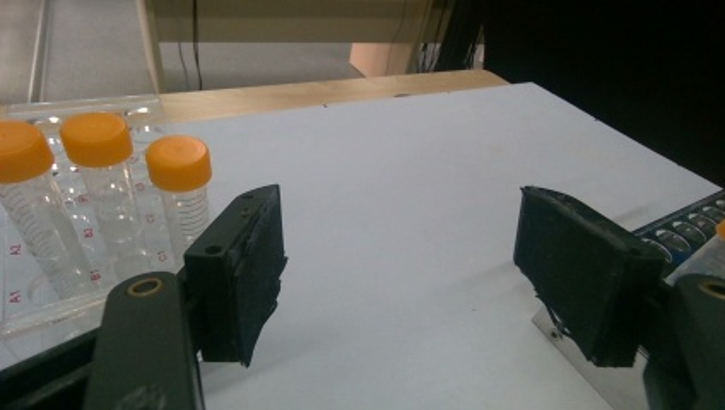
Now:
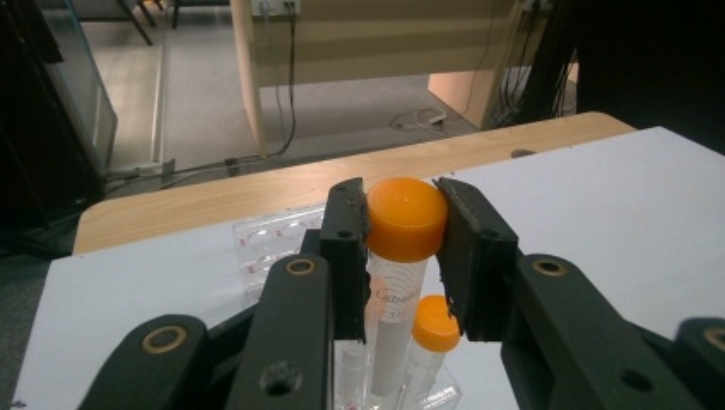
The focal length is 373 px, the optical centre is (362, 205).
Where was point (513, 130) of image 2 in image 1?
[400, 78]
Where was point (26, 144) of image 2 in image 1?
out of view
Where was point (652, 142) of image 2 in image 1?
[521, 93]
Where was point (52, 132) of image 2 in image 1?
out of view
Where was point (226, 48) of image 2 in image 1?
[127, 4]
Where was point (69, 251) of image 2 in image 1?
out of view
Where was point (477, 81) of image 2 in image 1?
[394, 55]
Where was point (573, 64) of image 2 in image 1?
[479, 44]
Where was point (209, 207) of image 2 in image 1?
hidden
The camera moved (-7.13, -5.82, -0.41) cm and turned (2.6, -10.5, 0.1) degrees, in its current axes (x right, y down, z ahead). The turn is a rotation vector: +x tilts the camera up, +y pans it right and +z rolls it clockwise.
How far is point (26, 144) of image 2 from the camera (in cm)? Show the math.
Match in image 1: out of view, so can't triangulate
Depth ≈ 107.6 cm
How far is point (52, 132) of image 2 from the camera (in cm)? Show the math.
Match in image 1: out of view, so can't triangulate
Depth ≈ 110.1 cm
